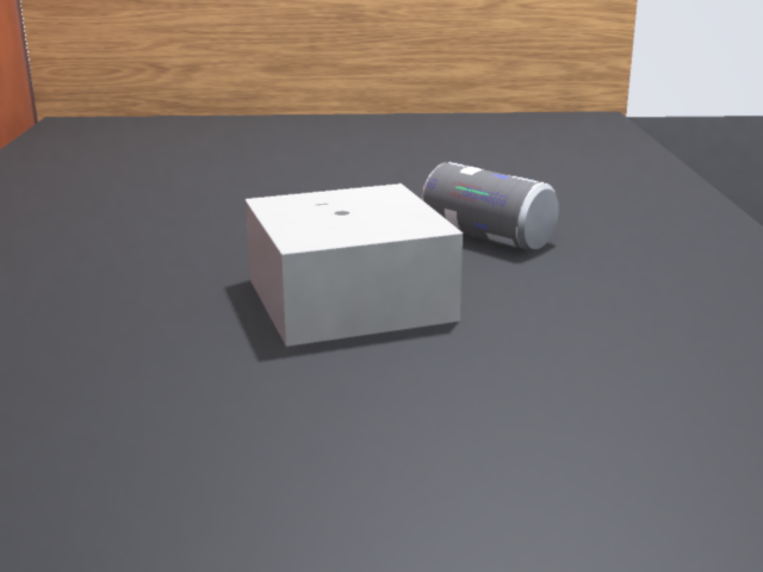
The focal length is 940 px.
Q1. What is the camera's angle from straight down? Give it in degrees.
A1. around 68 deg

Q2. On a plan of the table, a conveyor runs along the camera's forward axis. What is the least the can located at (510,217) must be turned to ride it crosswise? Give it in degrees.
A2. around 42 deg

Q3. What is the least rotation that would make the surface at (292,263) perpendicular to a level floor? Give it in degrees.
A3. around 0 deg

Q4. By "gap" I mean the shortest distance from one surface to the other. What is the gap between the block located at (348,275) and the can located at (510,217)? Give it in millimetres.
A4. around 72 mm

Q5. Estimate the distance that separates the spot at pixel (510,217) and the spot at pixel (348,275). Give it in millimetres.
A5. around 222 mm

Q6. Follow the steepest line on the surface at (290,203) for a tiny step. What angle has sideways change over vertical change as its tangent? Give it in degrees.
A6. around 90 deg

